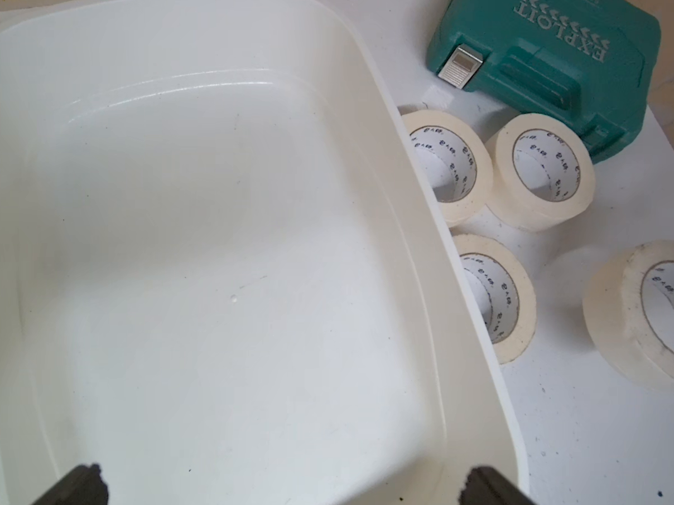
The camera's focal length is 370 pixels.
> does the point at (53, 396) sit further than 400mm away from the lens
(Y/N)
N
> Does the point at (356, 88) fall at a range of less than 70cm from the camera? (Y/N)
Y
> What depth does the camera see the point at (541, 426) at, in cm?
It's 38.2cm away.
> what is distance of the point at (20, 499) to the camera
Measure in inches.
The point at (20, 499) sits about 7.2in away.
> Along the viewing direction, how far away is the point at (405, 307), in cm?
Looks like 37.1cm.
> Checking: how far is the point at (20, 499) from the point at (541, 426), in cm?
It's about 42.2cm.
